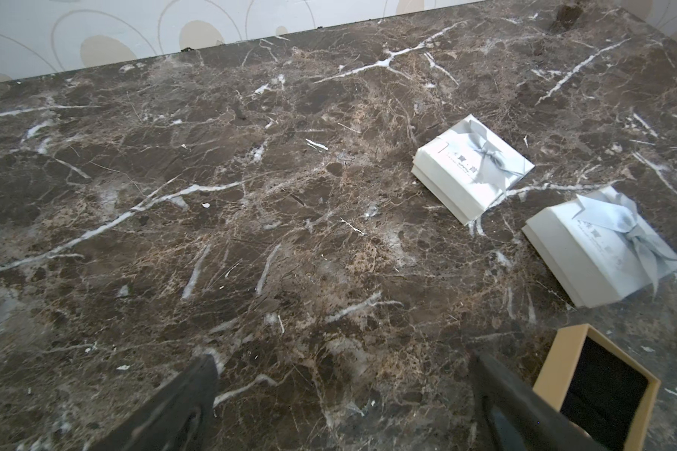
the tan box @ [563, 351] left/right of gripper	right
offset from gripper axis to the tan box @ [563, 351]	right: 15.5 cm, down: 6.8 cm
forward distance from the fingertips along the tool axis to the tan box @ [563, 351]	5.8 cm
